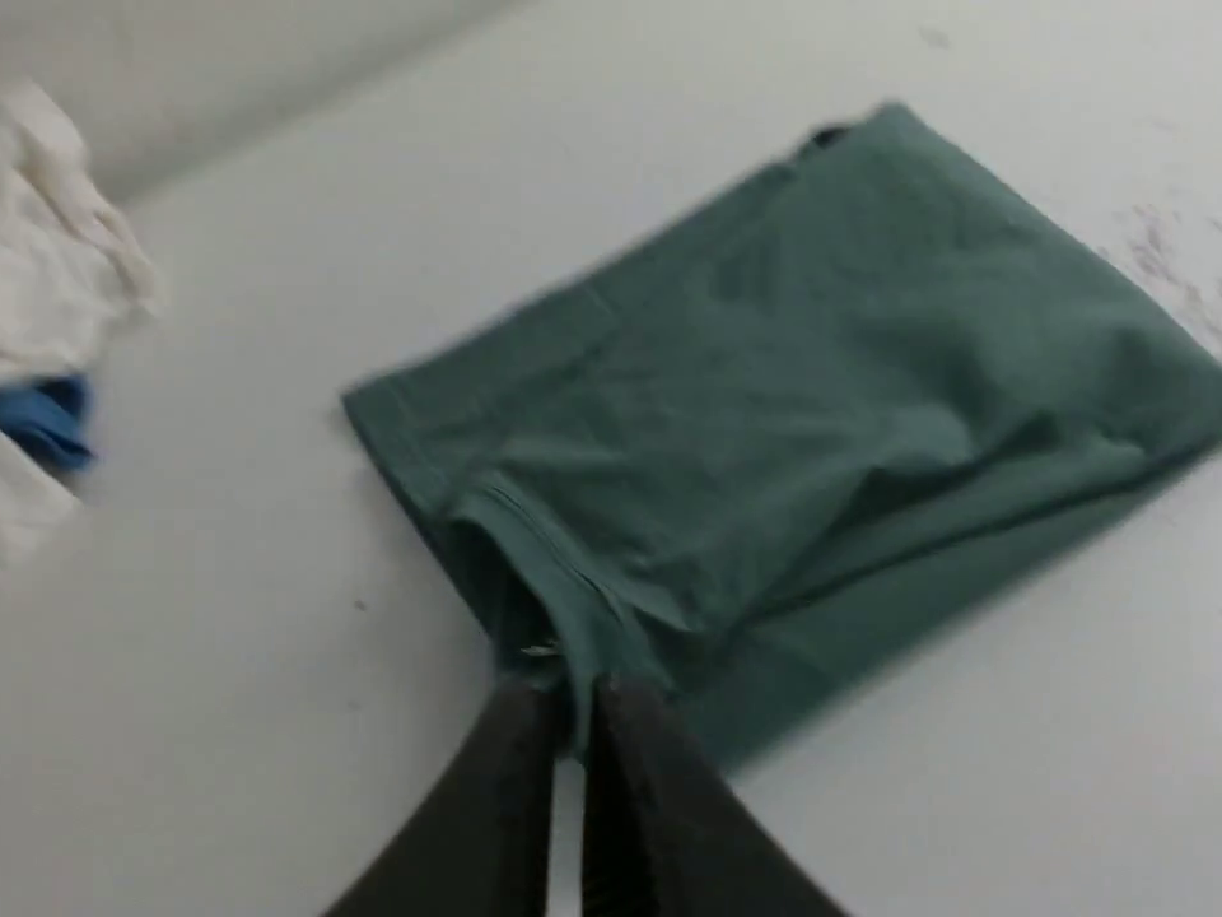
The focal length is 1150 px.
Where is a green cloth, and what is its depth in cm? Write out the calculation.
Position in the image: (815, 418)
Opposite edges: (479, 616), (1075, 241)
Size in pixels = sqrt((1075 - 479)^2 + (616 - 241)^2) = 704 px
Real size: about 31.5 cm
Distance = focal length * real size / size in pixels = 1150 * 31.5 / 704 = 51.5 cm
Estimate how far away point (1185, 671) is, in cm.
43.2
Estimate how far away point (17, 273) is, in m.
0.587
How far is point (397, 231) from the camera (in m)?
0.646
